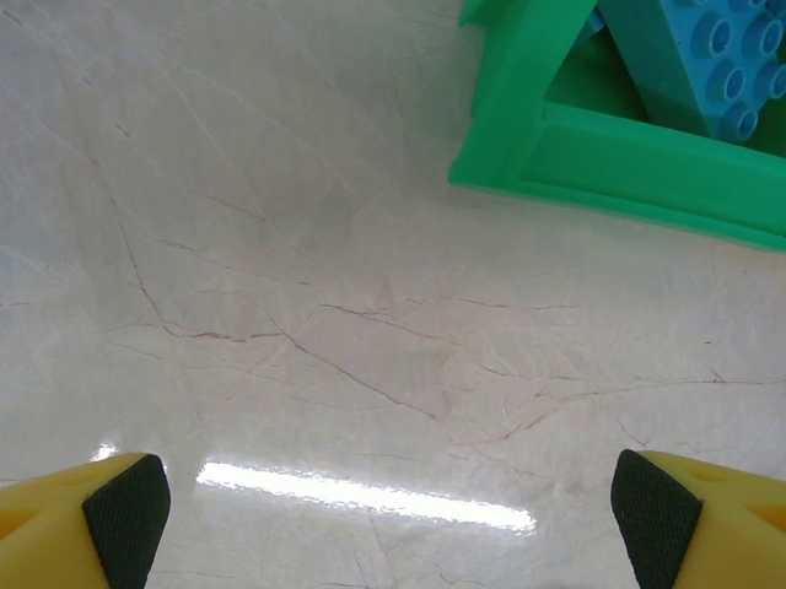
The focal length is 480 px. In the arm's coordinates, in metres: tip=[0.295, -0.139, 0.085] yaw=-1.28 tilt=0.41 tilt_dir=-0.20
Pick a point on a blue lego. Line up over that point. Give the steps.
Blue lego: pixel (705, 68)
Where the gripper would land: (347, 383)
Error right in the picture ≈ 0.096 m
Error up in the picture ≈ 0.092 m
Picture right, in the arm's axes = (cos(yaw), sin(yaw)) = (cos(-1.28), sin(-1.28)) = (0.287, -0.958)
Picture up, in the arm's axes = (-sin(yaw), cos(yaw)) = (0.958, 0.287)
Move = error right × picture right + error up × picture up = 0.096 × (0.287, -0.958) + 0.092 × (0.958, 0.287) = (0.116, -0.066) m
Target = tip + move = (0.295, -0.139) + (0.116, -0.066) = (0.411, -0.205) m
Distance to move = √(0.116² + (-0.066)²) = 0.133 m
Lined up before moving (within 0.02 m)? 0.133 ≥ 0.02, so no
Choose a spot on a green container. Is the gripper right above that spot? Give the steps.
Green container: pixel (560, 131)
Where the gripper would land: (347, 383)
Error right in the picture ≈ 0.048 m
Error up in the picture ≈ 0.072 m
Picture right, in the arm's axes = (cos(yaw), sin(yaw)) = (cos(-1.28), sin(-1.28)) = (0.287, -0.958)
Picture up, in the arm's axes = (-sin(yaw), cos(yaw)) = (0.958, 0.287)
Move = error right × picture right + error up × picture up = 0.048 × (0.287, -0.958) + 0.072 × (0.958, 0.287) = (0.083, -0.025) m
Target = tip + move = (0.295, -0.139) + (0.083, -0.025) = (0.378, -0.164) m
Distance to move = √(0.083² + (-0.025)²) = 0.087 m
Lined up (within 0.02 m)? 0.087 ≥ 0.02, so no
